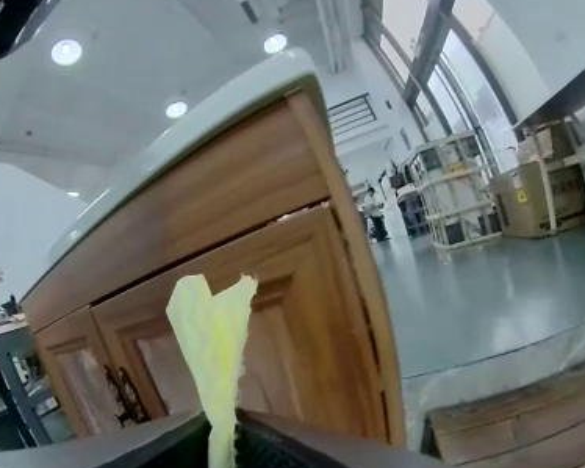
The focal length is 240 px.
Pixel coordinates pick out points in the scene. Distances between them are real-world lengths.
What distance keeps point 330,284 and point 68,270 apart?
305 mm

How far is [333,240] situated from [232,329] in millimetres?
85

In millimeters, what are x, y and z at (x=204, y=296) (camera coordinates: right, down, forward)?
(-34, 24, 85)

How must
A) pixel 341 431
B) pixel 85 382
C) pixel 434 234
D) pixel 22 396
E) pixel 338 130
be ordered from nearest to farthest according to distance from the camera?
pixel 341 431 → pixel 85 382 → pixel 22 396 → pixel 434 234 → pixel 338 130

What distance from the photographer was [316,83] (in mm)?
152

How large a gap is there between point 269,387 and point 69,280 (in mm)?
276

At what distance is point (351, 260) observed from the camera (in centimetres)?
14.4

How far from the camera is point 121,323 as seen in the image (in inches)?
7.28

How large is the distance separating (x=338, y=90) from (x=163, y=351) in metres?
6.73

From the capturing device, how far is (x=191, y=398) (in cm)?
17.5

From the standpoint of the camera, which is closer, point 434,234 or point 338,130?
point 434,234

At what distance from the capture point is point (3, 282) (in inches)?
62.25

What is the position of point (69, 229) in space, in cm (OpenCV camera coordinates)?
(-25.1, -2.1, 19.9)

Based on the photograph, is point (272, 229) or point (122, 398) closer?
point (272, 229)

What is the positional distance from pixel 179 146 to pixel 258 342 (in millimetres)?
158

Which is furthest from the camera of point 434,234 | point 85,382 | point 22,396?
point 434,234

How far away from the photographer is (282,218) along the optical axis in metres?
0.15

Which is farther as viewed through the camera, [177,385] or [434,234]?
[434,234]

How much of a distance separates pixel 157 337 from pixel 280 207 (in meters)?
0.17

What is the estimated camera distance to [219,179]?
6.36 inches

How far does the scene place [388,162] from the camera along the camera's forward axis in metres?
5.34

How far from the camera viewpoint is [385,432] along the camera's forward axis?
13.3cm

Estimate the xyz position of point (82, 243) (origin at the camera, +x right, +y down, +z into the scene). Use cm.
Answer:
(-23.0, -0.3, 19.9)
